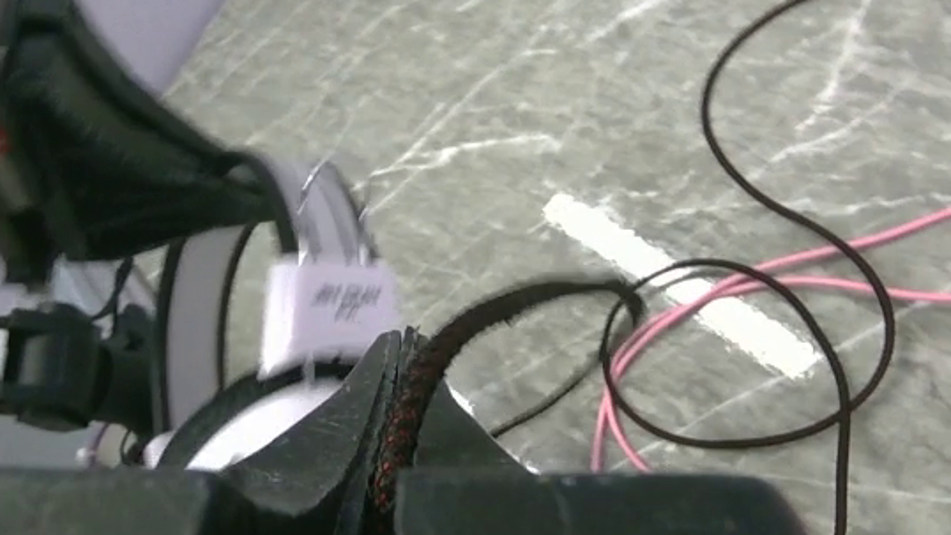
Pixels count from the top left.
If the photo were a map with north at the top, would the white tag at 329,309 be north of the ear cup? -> yes
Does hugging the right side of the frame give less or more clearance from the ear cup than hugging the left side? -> more
